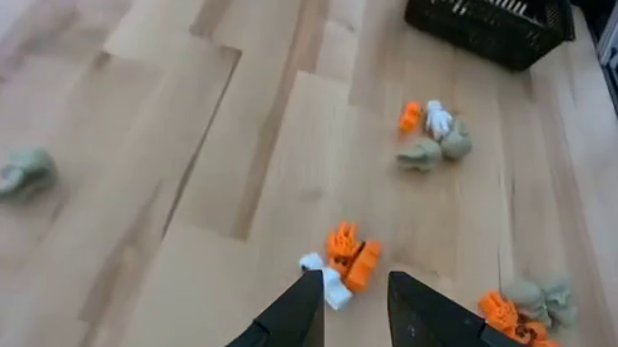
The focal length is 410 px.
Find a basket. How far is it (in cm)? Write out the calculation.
Pixel: (510, 24)
Opposite edges: (419, 29), (572, 29)
Size in the image = 572 - 419 = 153 px
Actual size ≈ 13.5 cm
Distance from the camera = focal length × actual size / size in the image = 410 × 13.5 / 153 = 36.2 cm
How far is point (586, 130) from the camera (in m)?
0.38
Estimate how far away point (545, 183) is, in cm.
32.5
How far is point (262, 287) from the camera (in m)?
0.22
